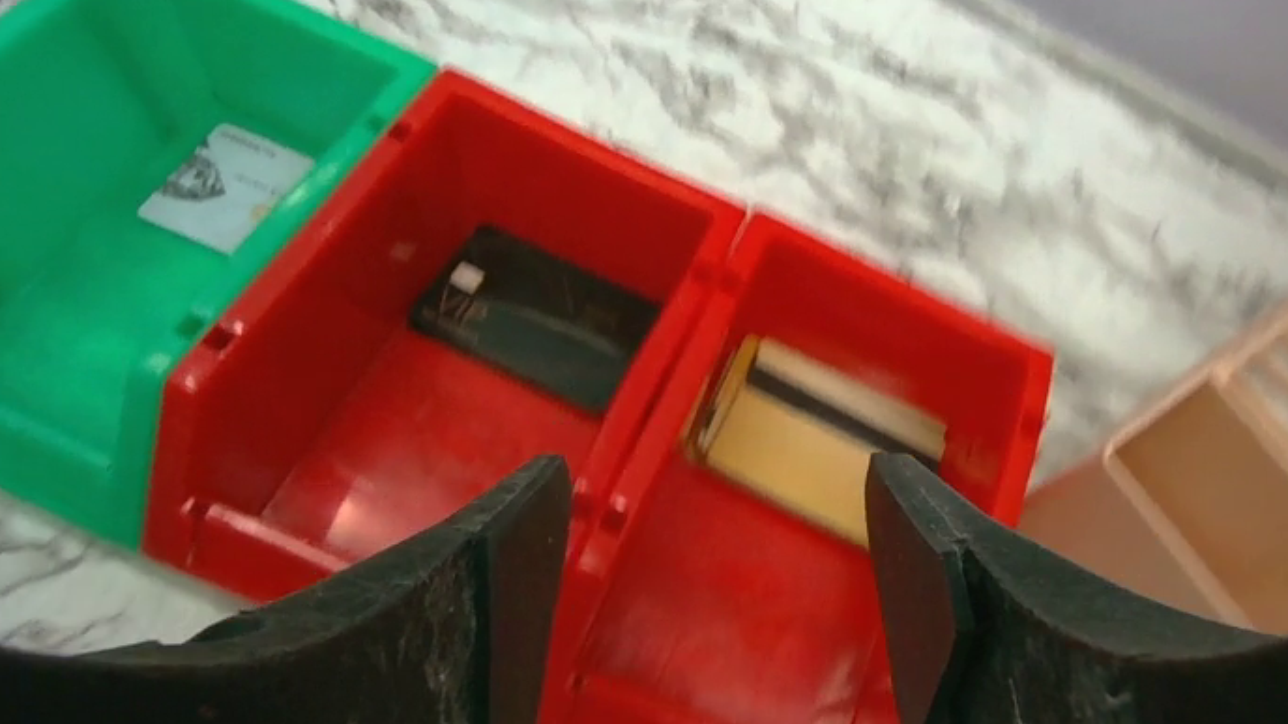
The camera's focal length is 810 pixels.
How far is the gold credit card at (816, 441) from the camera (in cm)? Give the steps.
Physical span ~ 6.1 cm
Endpoints: (784, 506), (849, 377)
Span in the image = sqrt((849 - 784)**2 + (506 - 377)**2) = 144 px
Depth = focal length * physical span / span in the image = 810 * 6.1 / 144 = 34.3 cm
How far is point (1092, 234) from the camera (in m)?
0.427
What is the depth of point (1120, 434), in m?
0.266
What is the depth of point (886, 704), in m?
0.293
